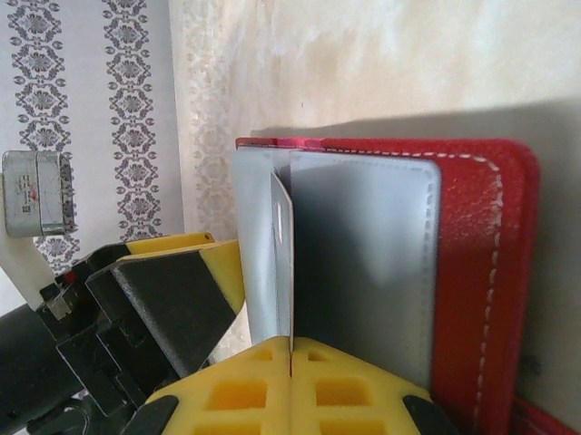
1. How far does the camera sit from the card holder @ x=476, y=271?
roughly 0.056 m
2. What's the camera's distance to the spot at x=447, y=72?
roughly 0.067 m
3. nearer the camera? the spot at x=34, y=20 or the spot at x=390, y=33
the spot at x=390, y=33
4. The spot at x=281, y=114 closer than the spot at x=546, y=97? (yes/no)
no
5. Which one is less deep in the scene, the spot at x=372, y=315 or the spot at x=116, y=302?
the spot at x=372, y=315
